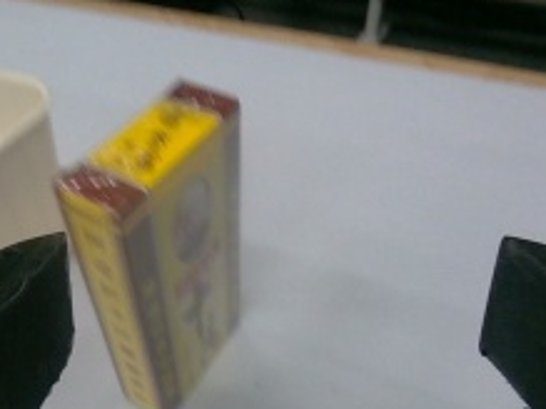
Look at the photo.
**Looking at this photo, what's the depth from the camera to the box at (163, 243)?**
Estimated at 0.16 m.

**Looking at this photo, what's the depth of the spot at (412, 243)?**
Estimated at 0.30 m.

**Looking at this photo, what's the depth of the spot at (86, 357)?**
Estimated at 0.24 m.

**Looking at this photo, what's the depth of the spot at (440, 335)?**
Estimated at 0.25 m.

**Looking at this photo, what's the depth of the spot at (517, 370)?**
Estimated at 0.09 m.

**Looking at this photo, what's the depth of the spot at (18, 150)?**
Estimated at 0.21 m.

